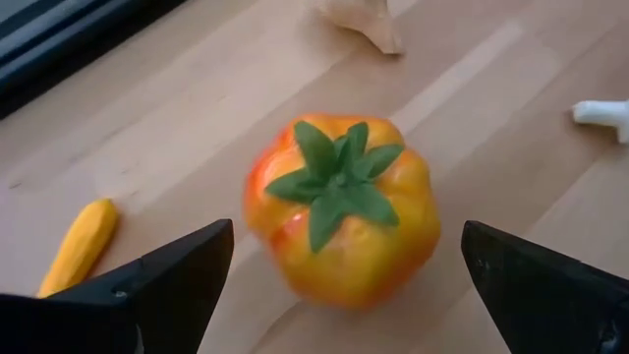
For alignment with the garlic bulb at 361,15, how much vertical motion in the tool frame does the gripper need?
Options: up: 8 cm | down: 8 cm
up: 8 cm
How distant is the orange tomato at 341,216 from the gripper fingertips? Give it in centimetres. Roughly is fine.
1 cm
Before grasping the orange-yellow tomato at 348,275, what lateral and vertical alignment move is needed? Give it in centimetres. Roughly is fine.
Right: 0 cm; down: 1 cm
After a 5 cm push forward along its pointing axis, is the end effector still shy of the garlic bulb at 361,15?
Options: Yes | No
Yes
